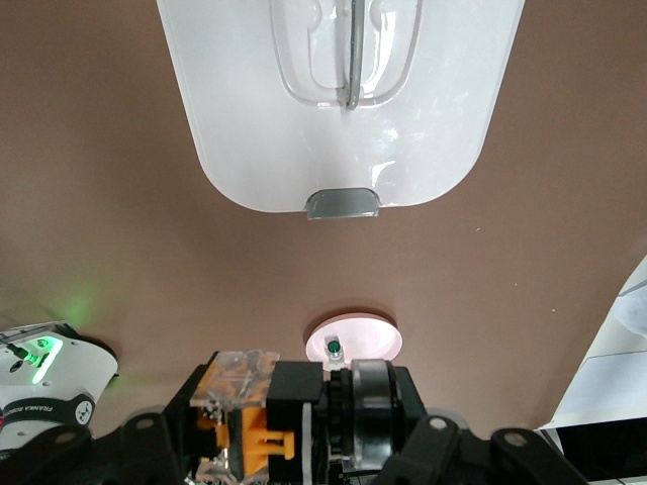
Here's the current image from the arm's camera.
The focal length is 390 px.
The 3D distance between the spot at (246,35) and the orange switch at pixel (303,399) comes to 235 millimetres.
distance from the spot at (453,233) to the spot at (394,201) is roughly 275 millimetres
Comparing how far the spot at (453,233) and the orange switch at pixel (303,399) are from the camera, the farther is the spot at (453,233).
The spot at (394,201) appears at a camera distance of 351 millimetres.
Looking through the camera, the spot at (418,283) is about 664 millimetres away.
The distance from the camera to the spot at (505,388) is 948 millimetres.
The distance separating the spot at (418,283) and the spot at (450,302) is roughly 88 millimetres.
